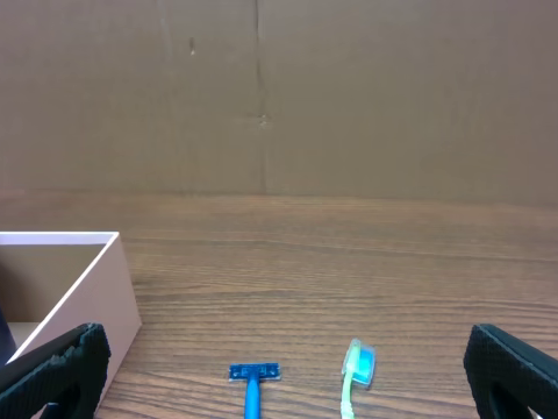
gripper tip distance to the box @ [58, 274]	0.316 m.
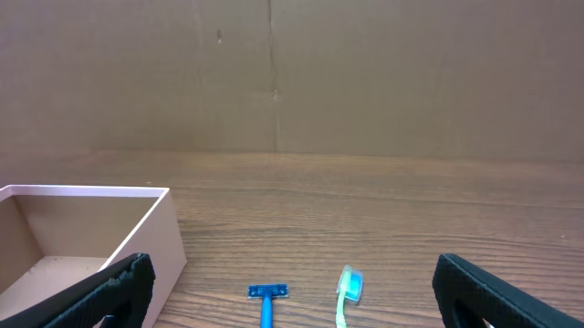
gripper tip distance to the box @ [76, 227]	0.355 m.
